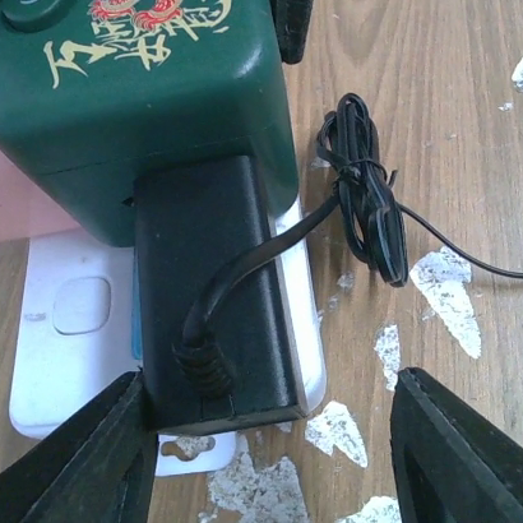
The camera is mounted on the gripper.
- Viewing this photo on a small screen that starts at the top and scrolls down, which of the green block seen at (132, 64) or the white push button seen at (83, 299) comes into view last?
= the white push button
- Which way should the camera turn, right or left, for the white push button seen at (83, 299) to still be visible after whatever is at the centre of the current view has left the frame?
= left
